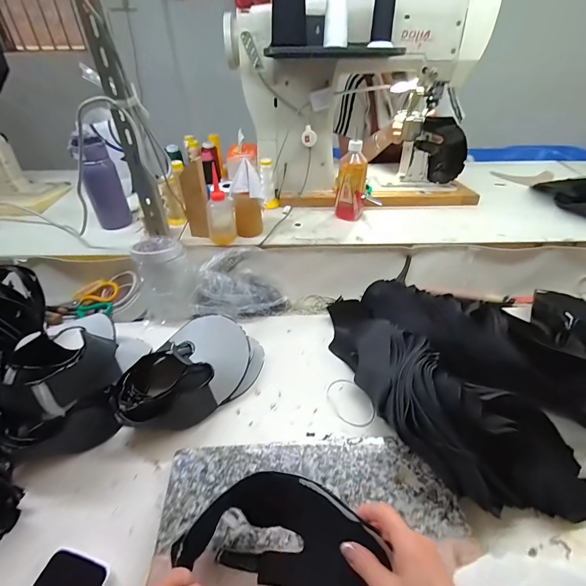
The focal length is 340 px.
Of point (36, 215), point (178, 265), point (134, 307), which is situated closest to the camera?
point (178, 265)

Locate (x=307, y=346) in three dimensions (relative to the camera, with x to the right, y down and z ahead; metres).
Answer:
(0.028, 0.106, 0.673)

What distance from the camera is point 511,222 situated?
2.747 feet

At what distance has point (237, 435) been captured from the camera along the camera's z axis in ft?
1.731

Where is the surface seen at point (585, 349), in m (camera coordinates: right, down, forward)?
(0.563, 0.109, 0.651)

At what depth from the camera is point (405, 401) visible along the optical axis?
1.548 feet

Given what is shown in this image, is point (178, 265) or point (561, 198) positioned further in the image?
point (561, 198)

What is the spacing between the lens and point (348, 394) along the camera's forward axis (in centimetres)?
58.4

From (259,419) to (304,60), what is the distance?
0.784 m

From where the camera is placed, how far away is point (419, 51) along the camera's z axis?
0.786 metres

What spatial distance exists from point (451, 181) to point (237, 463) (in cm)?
94.4

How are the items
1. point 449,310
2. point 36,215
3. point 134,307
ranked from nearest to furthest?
1. point 449,310
2. point 134,307
3. point 36,215

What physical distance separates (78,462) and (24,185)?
0.922m

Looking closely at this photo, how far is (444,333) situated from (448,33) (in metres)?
0.690

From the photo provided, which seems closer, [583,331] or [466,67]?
[583,331]

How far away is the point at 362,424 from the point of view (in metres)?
0.542

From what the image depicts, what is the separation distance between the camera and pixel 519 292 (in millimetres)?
813

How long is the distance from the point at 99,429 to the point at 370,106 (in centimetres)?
119.8

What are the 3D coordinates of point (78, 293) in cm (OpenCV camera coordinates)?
(-49.8, 0.1, 78.4)

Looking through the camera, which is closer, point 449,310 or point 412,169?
point 449,310

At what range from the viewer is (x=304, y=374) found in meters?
0.618

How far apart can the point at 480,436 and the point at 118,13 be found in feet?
7.965

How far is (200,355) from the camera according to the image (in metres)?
0.555
